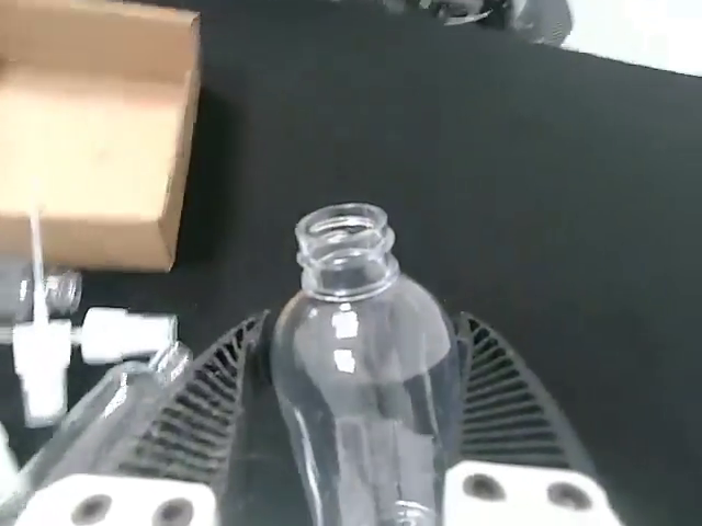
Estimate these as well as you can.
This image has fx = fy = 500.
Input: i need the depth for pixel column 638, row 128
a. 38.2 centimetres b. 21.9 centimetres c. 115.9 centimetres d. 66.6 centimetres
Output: a.
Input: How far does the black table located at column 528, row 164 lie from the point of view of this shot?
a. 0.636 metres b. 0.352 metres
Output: b.
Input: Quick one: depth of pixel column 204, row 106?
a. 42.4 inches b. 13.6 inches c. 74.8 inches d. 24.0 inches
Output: b.
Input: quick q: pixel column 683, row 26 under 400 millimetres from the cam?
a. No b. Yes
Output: a.
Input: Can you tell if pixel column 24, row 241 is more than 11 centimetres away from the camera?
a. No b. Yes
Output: b.
